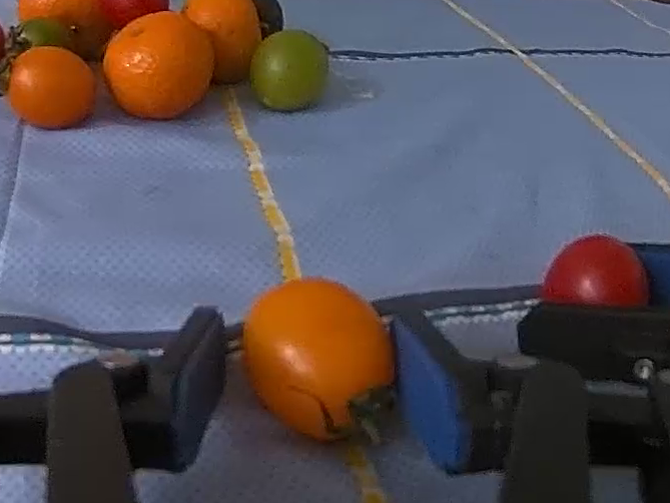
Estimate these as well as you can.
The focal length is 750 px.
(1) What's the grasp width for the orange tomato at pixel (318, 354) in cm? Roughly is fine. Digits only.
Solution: 3
